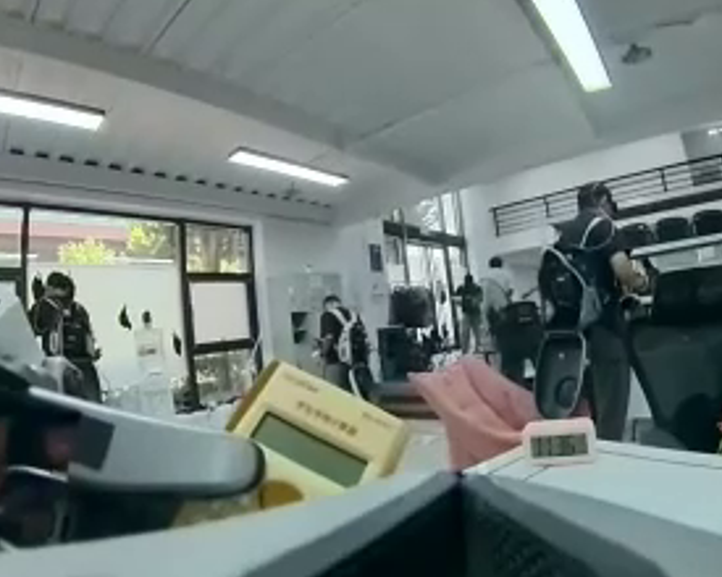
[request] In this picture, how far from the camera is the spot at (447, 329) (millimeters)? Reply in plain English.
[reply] From where the picture was taken, the spot at (447, 329) is about 4381 millimeters away.
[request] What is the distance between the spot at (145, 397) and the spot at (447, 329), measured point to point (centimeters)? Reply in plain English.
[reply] The distance of the spot at (145, 397) from the spot at (447, 329) is about 316.8 centimeters.
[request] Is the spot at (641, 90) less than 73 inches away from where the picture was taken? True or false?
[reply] False.
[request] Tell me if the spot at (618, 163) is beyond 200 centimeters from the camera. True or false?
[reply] True.
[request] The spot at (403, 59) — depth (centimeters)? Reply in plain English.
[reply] Measured from the camera, the spot at (403, 59) is 247.6 centimeters away.
